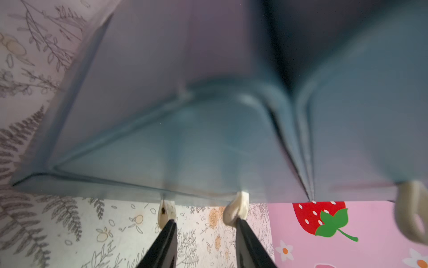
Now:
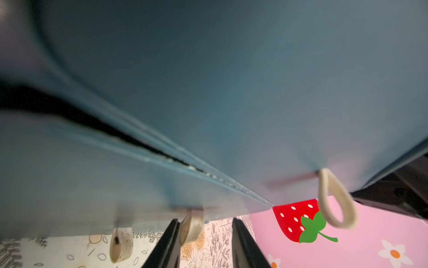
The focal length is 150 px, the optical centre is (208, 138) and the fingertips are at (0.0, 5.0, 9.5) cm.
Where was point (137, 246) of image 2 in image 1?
[180, 216]
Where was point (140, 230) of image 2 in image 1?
[182, 204]
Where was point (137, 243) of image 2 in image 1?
[180, 214]
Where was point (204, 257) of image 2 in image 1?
[226, 229]
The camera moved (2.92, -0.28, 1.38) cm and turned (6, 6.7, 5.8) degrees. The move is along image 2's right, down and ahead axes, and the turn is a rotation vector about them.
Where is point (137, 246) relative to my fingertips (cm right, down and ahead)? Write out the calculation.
Same point in image 1: (180, 216)
Lens distortion: small
Without the rotation = (180, 216) rotated by (-6, -6.7, -5.8) degrees = (169, 243)
Parallax in x = 169 - 137 = 32 px
Pixels from centre = 169 - 208 = -39 px
Depth = (focal length × move right - pixels from centre × move ahead) / parallax = (150 × 2.92 - (-39) × 1.38) / 32 = (438 - (-53.82)) / 32 = 491.82 / 32 = 15.4 cm
Right of the camera ≈ -7.3 cm
Down from the camera ≈ 10.3 cm
From the fingertips = (right, down, depth) - fingertips = (-7.3, 10.3, 15.4) - (0.0, 5.0, 9.5) = (-7.3, 5.3, 5.9) cm
Between the fingers? no
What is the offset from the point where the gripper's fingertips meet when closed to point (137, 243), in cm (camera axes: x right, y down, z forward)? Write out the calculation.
Same point in image 1: (180, 214)
Lens distortion: small
Without the rotation = (180, 214) rotated by (-6, -6.7, -5.8) degrees = (168, 241)
Parallax in x = 168 - 137 = 31 px
Pixels from centre = 168 - 208 = -40 px
Depth = (focal length × move right - pixels from centre × move ahead) / parallax = (150 × 2.92 - (-40) × 1.38) / 31 = (438 - (-55.2)) / 31 = 493.2 / 31 = 15.9 cm
Right of the camera ≈ -7.5 cm
Down from the camera ≈ 10.3 cm
From the fingertips = (right, down, depth) - fingertips = (-7.5, 10.3, 15.9) - (0.0, 5.0, 9.5) = (-7.5, 5.3, 6.4) cm
Between the fingers? no
